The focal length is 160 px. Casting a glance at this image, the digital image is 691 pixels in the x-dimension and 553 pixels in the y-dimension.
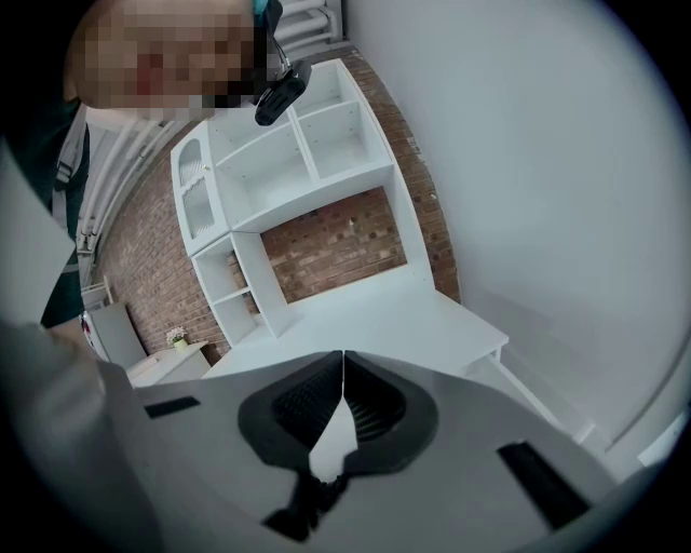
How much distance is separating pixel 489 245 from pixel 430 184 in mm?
479

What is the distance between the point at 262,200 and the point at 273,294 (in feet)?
1.625

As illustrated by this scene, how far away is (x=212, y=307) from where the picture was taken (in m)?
0.644

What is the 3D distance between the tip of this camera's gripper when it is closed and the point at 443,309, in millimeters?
468

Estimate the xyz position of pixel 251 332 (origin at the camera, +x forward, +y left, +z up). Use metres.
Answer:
(0.806, 0.529, -0.320)

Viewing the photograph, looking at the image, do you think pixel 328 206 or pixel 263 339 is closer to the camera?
pixel 263 339

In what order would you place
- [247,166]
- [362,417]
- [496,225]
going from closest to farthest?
1. [362,417]
2. [496,225]
3. [247,166]

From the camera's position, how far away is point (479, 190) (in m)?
0.500

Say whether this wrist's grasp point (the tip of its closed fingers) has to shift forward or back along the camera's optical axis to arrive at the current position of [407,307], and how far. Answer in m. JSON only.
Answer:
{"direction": "forward", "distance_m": 0.448}

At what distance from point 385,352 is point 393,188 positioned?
0.604m

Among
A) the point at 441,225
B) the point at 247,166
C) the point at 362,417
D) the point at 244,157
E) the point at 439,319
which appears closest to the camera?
the point at 362,417

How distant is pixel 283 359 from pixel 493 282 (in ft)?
2.989

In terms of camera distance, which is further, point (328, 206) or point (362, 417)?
point (328, 206)

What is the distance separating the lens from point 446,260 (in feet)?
2.873

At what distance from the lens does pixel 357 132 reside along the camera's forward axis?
2.179 ft

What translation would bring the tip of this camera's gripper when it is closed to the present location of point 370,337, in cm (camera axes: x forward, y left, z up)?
(36.2, -8.1, -13.6)

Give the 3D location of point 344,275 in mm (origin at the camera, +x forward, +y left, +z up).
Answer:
(911, 8, -8)

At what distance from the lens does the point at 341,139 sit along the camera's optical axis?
69.5 centimetres

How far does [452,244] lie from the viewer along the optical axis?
83.9 centimetres

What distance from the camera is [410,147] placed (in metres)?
0.762

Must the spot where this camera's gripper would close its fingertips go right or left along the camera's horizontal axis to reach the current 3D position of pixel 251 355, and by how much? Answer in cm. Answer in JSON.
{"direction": "left", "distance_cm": 37.7}

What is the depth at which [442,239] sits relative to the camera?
0.853 metres

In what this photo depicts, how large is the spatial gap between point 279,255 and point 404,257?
71.2 centimetres

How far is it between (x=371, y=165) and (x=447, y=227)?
0.600 meters

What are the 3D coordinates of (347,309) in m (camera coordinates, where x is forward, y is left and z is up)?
(0.722, -0.004, -0.157)

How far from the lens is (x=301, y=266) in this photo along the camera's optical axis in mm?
908
